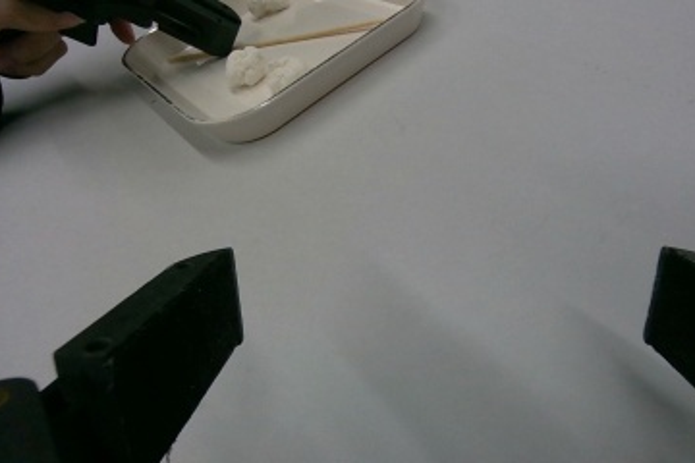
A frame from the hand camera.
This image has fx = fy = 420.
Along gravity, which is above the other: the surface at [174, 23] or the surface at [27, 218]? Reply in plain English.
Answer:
The surface at [174, 23] is higher.
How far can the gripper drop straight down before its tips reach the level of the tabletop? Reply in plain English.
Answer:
The drop is 20 millimetres.
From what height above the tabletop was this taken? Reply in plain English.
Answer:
It's 114 millimetres up.
